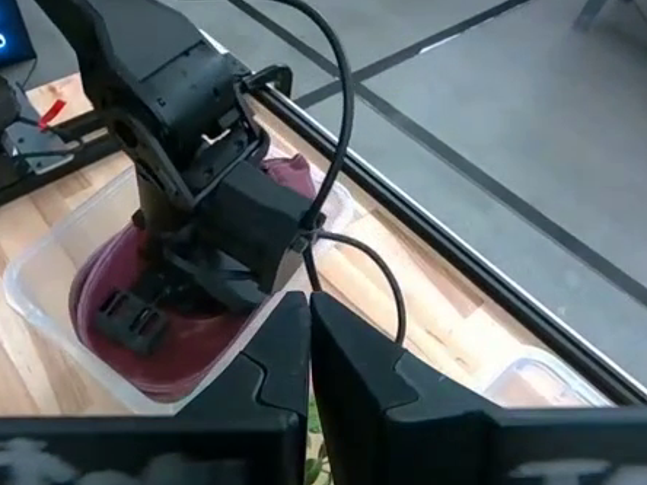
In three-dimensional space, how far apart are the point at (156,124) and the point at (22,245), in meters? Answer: about 0.355 meters
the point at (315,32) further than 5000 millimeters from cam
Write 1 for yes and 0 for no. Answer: 0
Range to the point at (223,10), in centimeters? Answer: about 225.0 centimeters
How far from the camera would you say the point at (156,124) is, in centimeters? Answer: about 25.7 centimeters
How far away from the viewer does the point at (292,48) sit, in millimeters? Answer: about 2159 millimeters
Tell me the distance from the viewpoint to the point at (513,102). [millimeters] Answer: about 2192 millimeters
